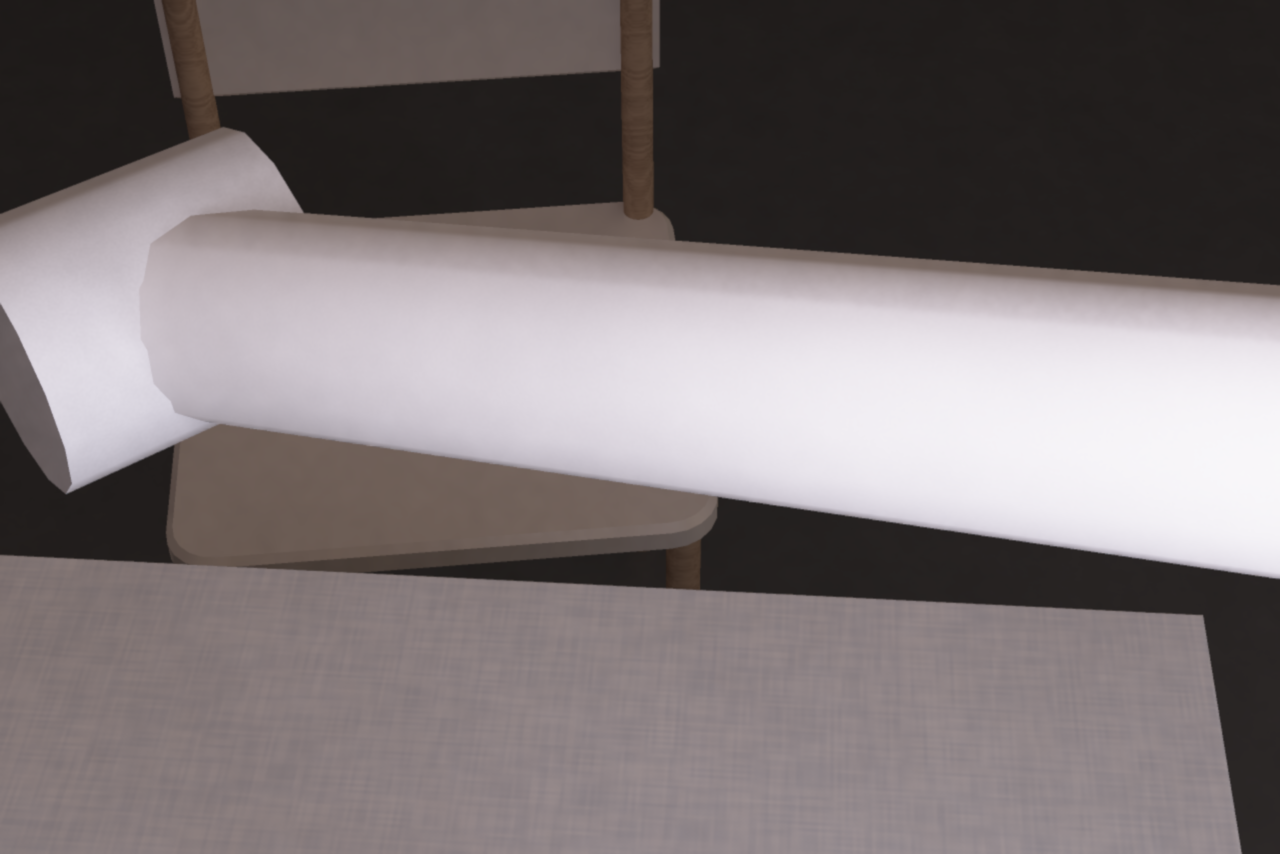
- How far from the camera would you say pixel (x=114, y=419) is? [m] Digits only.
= 0.496
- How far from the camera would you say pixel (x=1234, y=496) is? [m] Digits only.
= 0.360
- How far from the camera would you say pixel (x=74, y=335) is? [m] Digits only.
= 0.485
